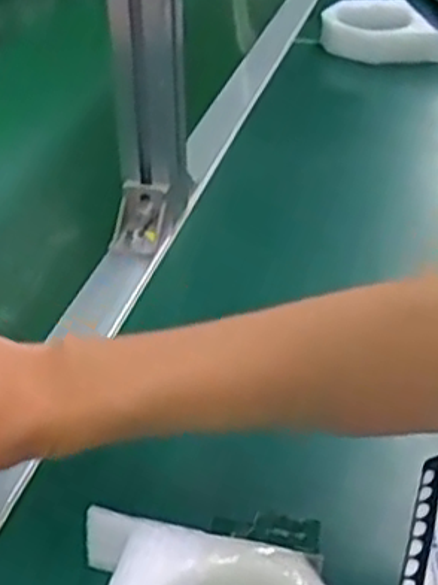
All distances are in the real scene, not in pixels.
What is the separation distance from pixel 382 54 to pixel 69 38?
35.04 inches

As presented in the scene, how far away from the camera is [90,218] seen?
190.9 cm

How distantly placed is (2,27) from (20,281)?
0.558 meters

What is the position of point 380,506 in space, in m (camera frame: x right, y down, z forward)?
(0.093, 0.123, 0.500)

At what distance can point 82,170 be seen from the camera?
1.841 m

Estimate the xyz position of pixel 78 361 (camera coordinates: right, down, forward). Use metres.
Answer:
(-0.065, 0.032, 0.411)

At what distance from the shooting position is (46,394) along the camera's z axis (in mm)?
402

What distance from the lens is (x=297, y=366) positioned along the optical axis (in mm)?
389

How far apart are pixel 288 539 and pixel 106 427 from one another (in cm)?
11.1

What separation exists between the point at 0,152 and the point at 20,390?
1468 mm

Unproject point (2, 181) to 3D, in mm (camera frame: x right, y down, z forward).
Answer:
(-444, -230, 1824)

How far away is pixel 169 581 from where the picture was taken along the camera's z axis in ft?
1.253

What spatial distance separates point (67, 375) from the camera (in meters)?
0.407

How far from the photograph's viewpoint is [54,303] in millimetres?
1962

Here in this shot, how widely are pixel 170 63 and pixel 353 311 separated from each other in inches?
12.15

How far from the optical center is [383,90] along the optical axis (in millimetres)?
901

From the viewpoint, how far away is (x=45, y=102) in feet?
5.775
